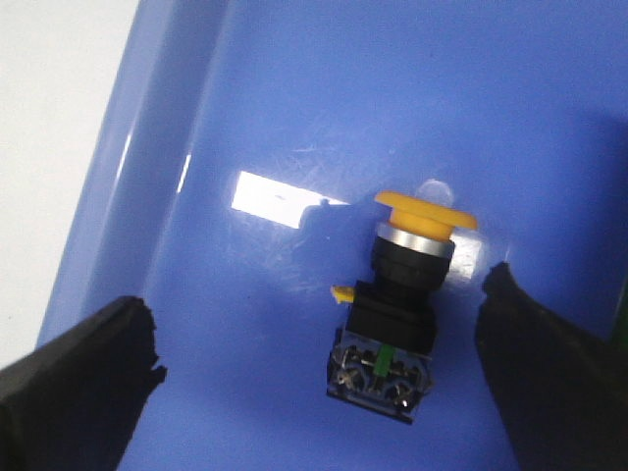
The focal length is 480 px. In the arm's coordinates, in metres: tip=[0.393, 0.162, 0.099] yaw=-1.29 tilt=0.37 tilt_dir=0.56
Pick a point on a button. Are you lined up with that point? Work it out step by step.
Button: at (397, 294)
Where the gripper would land: (329, 296)
Gap right in the picture ≈ 0.025 m
Gap up in the picture ≈ 0.006 m
Picture right, in the arm's axes = (cos(yaw), sin(yaw)) = (cos(-1.29), sin(-1.29)) = (0.277, -0.961)
Picture up, in the arm's axes = (-sin(yaw), cos(yaw)) = (0.961, 0.277)
Move = gap right × picture right + gap up × picture up = 0.025 × (0.277, -0.961) + 0.006 × (0.961, 0.277) = (0.013, -0.022) m
Goal = tip + move = (0.393, 0.162) + (0.013, -0.022) = (0.406, 0.140) m
Distance to move = √(0.013² + (-0.022)²) = 0.026 m
Lined up (within 0.02 m)? 0.026 ≥ 0.02, so no
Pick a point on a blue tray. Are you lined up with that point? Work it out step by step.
Blue tray: at (295, 118)
Where the gripper would land: (329, 296)
Gap right in the picture ≈ -0.017 m
Gap up in the picture ≈ 0.072 m
Picture right, in the arm's axes = (cos(yaw), sin(yaw)) = (cos(-1.29), sin(-1.29)) = (0.277, -0.961)
Picture up, in the arm's axes = (-sin(yaw), cos(yaw)) = (0.961, 0.277)
Move = gap right × picture right + gap up × picture up = -0.017 × (0.277, -0.961) + 0.072 × (0.961, 0.277) = (0.064, 0.036) m
Goal = tip + move = (0.393, 0.162) + (0.064, 0.036) = (0.457, 0.198) m
Distance to move = √(0.064² + 0.036²) = 0.073 m
Lined up (within 0.02 m)? 0.073 ≥ 0.02, so no
